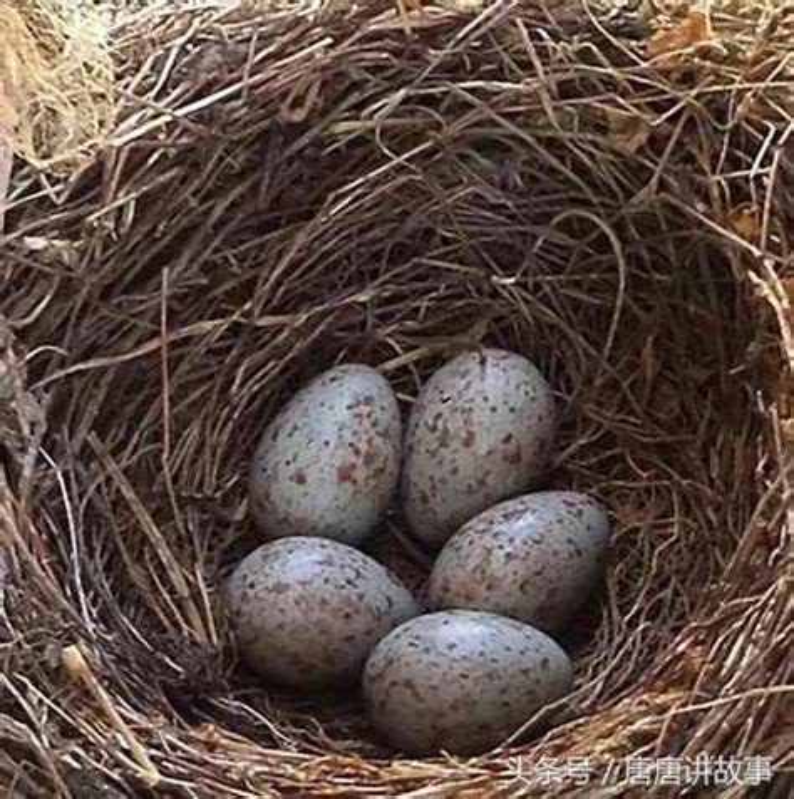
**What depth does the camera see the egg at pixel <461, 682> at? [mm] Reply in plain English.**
Judging by eye, the egg at pixel <461, 682> is 383 mm from the camera.

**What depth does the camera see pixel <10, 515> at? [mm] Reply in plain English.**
Judging by eye, pixel <10, 515> is 375 mm from the camera.

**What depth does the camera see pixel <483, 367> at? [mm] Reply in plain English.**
Judging by eye, pixel <483, 367> is 425 mm from the camera.

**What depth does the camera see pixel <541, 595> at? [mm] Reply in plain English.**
Judging by eye, pixel <541, 595> is 403 mm from the camera.

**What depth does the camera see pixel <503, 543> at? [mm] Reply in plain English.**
Judging by eye, pixel <503, 543> is 404 mm from the camera.

